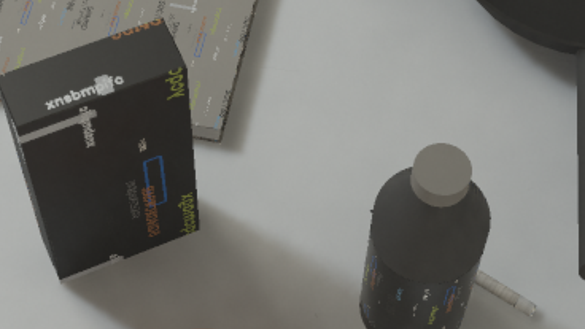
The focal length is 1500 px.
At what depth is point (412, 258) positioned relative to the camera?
785mm

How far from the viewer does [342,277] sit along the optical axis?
918mm

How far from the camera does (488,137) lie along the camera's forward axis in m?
0.967

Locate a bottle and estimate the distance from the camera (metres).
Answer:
(423, 251), 0.781 metres

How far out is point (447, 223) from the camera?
0.771 metres

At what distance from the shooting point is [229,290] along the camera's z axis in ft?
2.994

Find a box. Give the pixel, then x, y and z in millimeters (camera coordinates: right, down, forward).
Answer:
(105, 147), at (-99, -9, 797)
